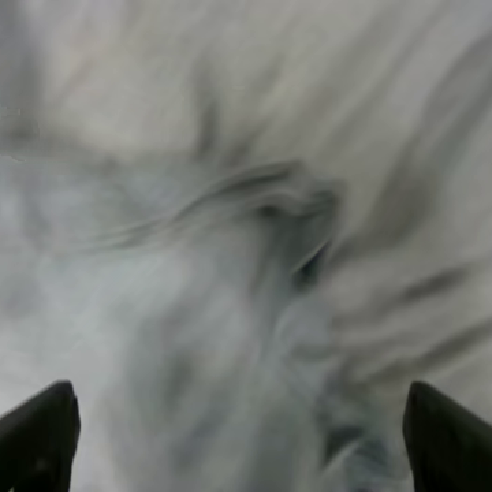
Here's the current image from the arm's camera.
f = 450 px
left/right distance from the fingertips to the cloth at (x=97, y=250)
(in millimeters)
=> Left: 50 mm
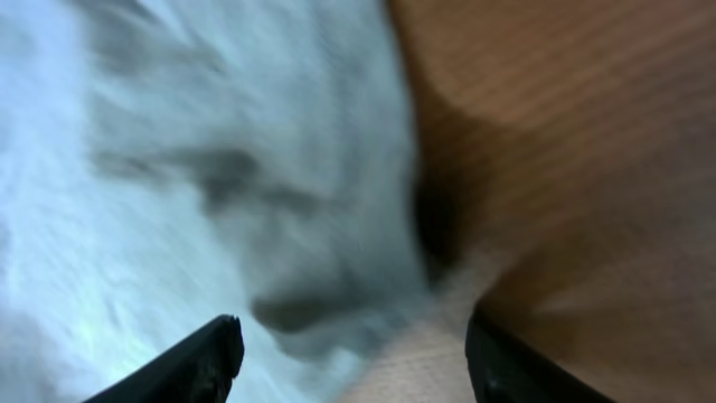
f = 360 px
left/right distance from the fingertips to the cloth at (x=207, y=147)
(in millimeters)
=> Left: 49 mm
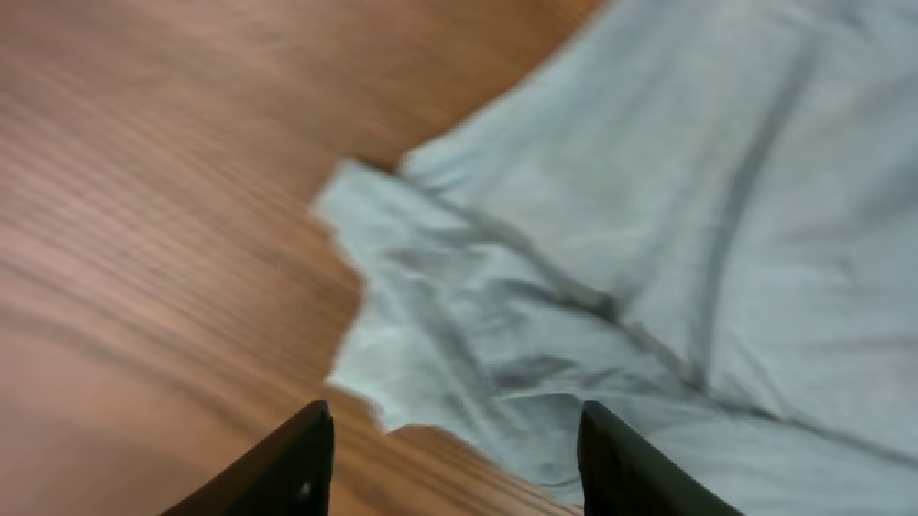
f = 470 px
left/right distance from the fingertips to the cloth at (x=636, y=250)
(in millimeters)
=> Right: 85 mm
